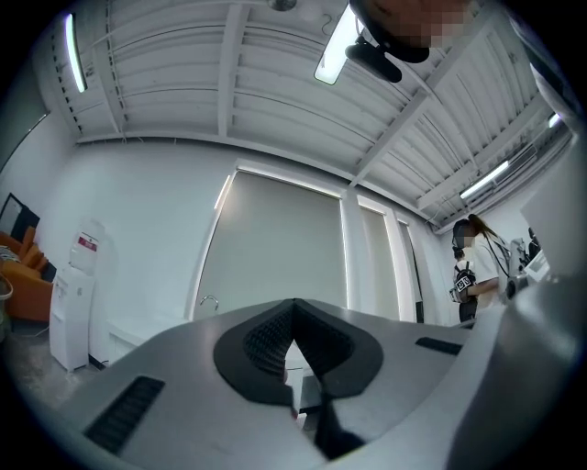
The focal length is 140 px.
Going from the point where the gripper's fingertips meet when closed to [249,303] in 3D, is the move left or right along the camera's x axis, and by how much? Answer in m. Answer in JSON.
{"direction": "left", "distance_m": 0.400}

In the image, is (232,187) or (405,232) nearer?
(232,187)

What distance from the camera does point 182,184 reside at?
1.219 meters

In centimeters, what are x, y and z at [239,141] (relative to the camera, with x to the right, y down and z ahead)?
(-67.8, -116.9, 150.9)

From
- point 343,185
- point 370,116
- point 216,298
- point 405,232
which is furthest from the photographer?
point 405,232

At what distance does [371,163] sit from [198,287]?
250.1cm

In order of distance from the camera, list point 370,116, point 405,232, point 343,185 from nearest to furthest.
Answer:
point 370,116 < point 343,185 < point 405,232

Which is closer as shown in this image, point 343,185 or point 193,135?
point 193,135

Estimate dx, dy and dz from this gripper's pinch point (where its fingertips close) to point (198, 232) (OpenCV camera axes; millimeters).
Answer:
(-844, -61, 975)

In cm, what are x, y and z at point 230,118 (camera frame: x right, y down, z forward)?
(-78.0, -143.4, 134.6)

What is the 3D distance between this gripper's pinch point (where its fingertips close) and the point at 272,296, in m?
1.268

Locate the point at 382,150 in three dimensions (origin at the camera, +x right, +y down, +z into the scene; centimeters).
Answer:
(116.3, -109.5, 146.9)

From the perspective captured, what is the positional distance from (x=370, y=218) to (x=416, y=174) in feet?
3.897

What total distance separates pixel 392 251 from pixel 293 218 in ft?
5.746

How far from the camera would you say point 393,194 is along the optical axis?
2.129 metres

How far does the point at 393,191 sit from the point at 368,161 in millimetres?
985

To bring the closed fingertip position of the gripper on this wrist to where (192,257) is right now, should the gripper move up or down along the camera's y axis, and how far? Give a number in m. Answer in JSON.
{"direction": "down", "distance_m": 0.144}

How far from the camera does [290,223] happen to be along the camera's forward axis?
1633mm

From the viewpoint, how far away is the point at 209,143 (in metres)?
1.583

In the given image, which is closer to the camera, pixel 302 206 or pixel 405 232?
pixel 302 206

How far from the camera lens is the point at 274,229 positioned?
1536 millimetres

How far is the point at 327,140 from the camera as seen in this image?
5.333 feet

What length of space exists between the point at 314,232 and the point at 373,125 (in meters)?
1.603

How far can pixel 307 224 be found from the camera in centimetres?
170.5

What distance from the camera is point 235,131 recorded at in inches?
59.55

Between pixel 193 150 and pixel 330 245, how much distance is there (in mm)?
2225

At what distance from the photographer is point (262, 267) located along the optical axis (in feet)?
4.342
